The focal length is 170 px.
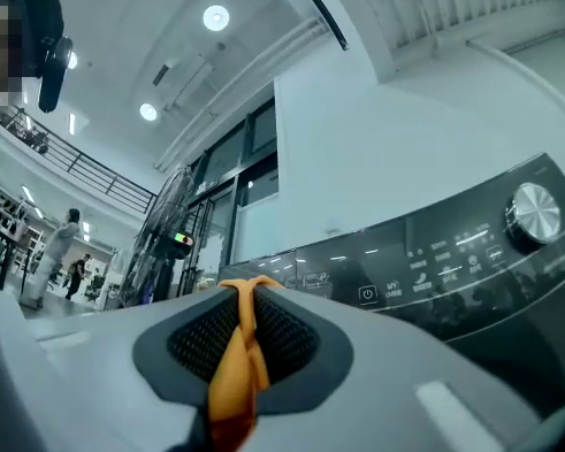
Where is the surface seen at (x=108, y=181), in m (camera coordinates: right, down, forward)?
(-4.784, -1.112, 3.268)

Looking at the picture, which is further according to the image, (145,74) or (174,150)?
(174,150)

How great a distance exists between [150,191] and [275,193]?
4596 mm

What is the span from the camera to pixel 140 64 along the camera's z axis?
2145 millimetres

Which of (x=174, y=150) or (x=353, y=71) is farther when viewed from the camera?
(x=174, y=150)

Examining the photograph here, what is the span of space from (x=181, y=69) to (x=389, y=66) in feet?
13.68

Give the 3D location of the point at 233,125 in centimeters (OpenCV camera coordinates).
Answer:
(-109.7, -231.4, 348.7)

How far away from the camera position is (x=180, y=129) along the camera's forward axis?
3.95 meters

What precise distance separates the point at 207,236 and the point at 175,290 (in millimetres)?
977

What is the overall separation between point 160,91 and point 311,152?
175.87 inches

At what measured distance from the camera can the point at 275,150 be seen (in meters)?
2.05

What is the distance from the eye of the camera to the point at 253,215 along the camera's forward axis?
2.02 m

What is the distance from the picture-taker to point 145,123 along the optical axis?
3.51 metres

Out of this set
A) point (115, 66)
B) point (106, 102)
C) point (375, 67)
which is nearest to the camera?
point (375, 67)

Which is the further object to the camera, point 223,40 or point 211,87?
point 211,87

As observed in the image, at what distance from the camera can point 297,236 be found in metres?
1.16

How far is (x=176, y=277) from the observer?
239.7 centimetres

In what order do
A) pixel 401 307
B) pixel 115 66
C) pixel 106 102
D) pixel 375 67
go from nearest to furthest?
pixel 401 307 < pixel 375 67 < pixel 115 66 < pixel 106 102

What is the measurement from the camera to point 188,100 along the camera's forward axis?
3302 millimetres

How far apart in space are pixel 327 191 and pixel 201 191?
246.8cm

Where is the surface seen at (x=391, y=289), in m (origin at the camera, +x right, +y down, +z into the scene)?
(0.107, 0.063, 0.159)

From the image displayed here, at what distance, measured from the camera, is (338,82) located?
148.5 cm

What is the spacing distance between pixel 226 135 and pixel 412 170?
3.99m
